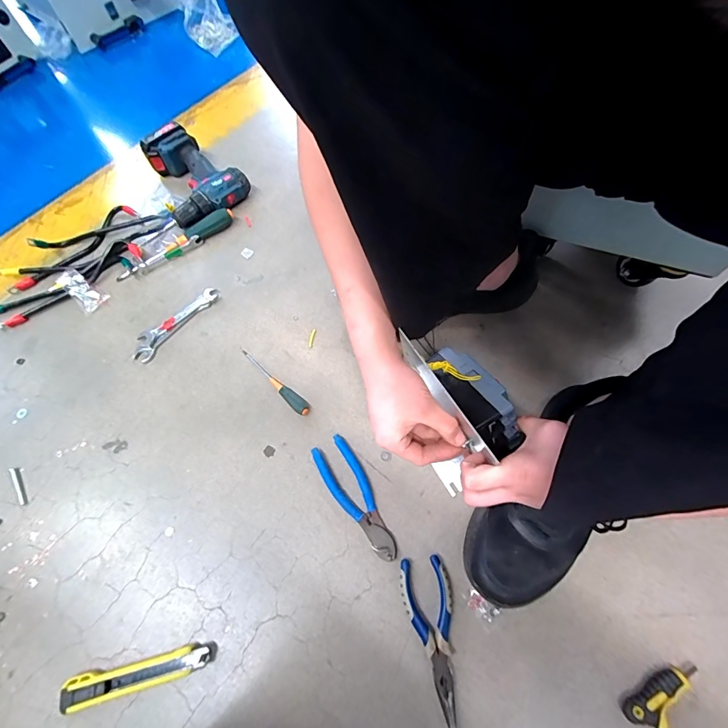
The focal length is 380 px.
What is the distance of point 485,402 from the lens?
0.426 meters

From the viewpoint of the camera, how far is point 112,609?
1.483 ft

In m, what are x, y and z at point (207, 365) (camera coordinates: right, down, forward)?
(-0.242, 0.003, 0.587)

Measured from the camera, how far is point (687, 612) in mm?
425

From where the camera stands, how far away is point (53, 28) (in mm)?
946

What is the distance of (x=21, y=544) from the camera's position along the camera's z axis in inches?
19.17

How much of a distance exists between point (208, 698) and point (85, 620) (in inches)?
6.92

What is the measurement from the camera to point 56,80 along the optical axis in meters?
1.023

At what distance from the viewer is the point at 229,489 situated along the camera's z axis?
0.507 metres

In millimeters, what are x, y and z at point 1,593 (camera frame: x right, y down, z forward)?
(-442, 280, 462)

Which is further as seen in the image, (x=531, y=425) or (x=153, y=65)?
(x=153, y=65)

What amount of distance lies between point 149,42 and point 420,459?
1320mm

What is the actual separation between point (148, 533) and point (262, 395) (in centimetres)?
22.4

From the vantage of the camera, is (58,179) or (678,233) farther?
(58,179)

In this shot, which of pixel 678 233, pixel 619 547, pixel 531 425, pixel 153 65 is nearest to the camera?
pixel 531 425

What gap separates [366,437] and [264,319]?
258mm

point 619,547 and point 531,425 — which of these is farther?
point 619,547

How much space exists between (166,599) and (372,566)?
249 millimetres

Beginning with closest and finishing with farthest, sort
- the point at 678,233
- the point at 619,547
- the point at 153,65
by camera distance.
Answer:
the point at 619,547 → the point at 678,233 → the point at 153,65

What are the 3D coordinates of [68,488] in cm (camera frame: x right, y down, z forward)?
(-40.2, 16.9, 51.6)

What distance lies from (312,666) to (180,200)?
0.763m

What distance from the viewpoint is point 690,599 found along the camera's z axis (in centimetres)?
43.1

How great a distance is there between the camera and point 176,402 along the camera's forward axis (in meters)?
0.564
